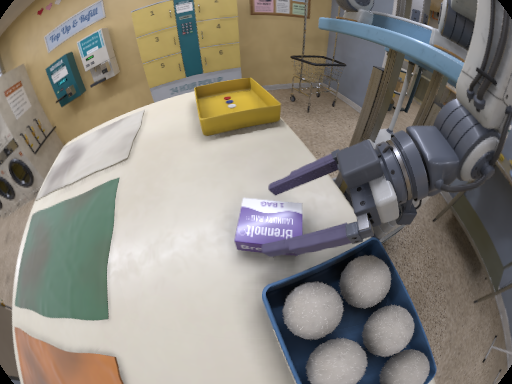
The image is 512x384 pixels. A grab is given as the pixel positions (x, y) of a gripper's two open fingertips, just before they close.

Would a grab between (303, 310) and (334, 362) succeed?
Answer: No

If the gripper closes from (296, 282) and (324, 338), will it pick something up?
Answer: Yes

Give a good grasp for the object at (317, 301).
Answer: [[306, 275], [315, 348]]

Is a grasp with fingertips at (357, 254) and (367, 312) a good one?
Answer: Yes

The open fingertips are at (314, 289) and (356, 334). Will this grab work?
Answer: No

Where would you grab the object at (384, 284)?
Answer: [[358, 252], [366, 314]]

